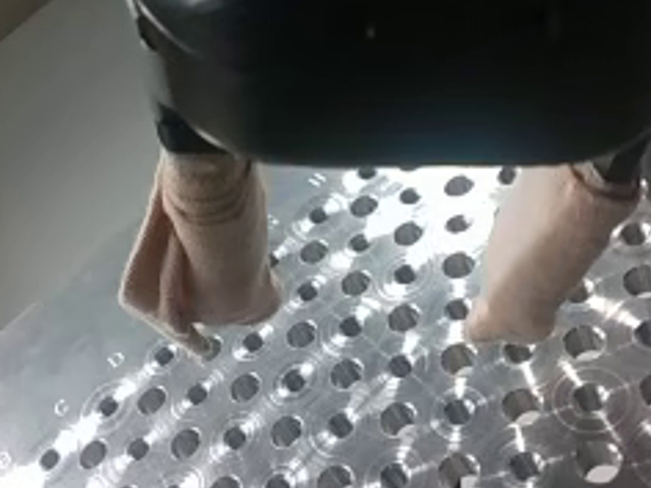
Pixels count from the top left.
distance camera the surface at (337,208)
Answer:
24.5 cm
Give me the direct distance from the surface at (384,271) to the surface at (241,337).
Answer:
4.3 cm
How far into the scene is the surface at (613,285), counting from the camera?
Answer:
19.0 cm
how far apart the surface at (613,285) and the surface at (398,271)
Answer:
5.5 cm
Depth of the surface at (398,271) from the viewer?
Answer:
21.9 cm
